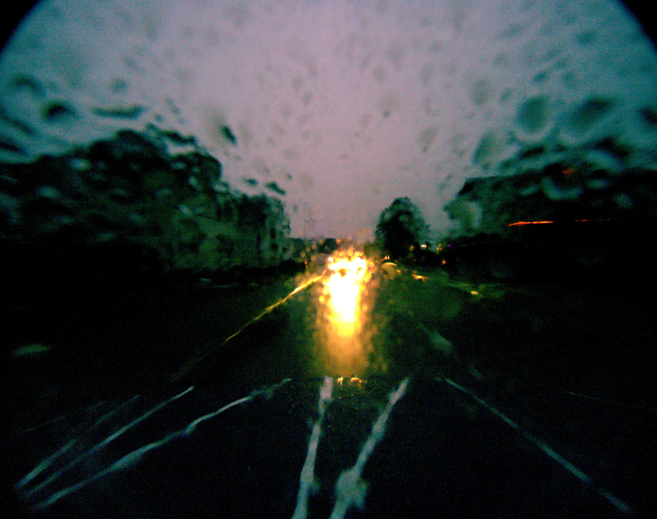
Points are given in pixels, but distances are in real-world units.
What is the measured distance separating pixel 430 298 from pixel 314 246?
64.6 m

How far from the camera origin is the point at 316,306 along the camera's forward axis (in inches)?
330

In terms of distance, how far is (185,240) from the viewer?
14008 millimetres

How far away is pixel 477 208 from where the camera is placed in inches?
1097

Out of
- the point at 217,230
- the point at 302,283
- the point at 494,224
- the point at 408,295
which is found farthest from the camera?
the point at 494,224

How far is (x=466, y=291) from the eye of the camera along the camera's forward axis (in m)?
11.2

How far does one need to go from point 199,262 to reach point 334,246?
59769 millimetres

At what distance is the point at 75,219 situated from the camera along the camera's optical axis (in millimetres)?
12812

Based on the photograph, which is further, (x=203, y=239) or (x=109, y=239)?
(x=203, y=239)

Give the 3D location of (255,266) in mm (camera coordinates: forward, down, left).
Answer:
(27734, 583, 8916)

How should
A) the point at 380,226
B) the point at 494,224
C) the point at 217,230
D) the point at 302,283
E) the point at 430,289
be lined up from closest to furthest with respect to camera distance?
1. the point at 430,289
2. the point at 302,283
3. the point at 217,230
4. the point at 494,224
5. the point at 380,226

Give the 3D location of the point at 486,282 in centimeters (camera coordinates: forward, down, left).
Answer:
(1423, 125, -963)

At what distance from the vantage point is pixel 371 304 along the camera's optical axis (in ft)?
27.5

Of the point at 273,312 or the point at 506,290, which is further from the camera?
the point at 506,290

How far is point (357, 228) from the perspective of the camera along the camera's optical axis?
24225 millimetres

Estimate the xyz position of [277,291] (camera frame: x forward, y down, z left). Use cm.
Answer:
(1169, 150, 267)

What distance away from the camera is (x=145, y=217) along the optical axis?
1239 centimetres

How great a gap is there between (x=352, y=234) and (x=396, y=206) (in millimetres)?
34294

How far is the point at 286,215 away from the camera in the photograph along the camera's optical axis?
3568cm

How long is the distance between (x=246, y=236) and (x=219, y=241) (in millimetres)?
10419

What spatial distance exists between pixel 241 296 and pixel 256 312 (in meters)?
3.19

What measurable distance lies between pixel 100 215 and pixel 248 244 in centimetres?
1530

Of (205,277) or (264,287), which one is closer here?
(264,287)
